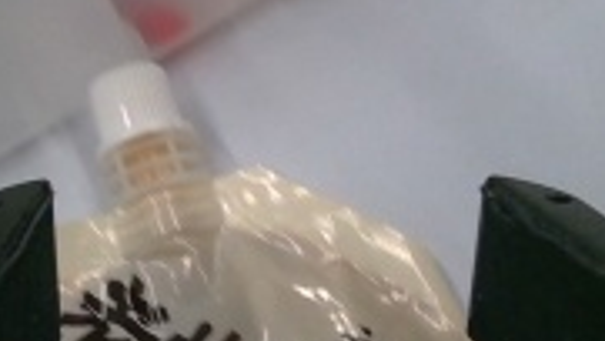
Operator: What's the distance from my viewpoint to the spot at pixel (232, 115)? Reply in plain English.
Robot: From the lens, the spot at pixel (232, 115) is about 0.164 meters away.
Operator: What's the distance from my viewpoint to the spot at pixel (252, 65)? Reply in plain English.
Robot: From the lens, the spot at pixel (252, 65) is about 0.170 meters away.
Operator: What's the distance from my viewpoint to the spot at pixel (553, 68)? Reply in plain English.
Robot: From the lens, the spot at pixel (553, 68) is about 0.162 meters away.
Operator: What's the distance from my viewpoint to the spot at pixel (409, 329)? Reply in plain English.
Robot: From the lens, the spot at pixel (409, 329) is about 0.126 meters away.
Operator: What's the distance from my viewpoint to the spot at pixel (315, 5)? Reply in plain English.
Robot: From the lens, the spot at pixel (315, 5) is about 0.177 meters away.
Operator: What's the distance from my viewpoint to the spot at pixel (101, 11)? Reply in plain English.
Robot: From the lens, the spot at pixel (101, 11) is about 0.142 meters away.
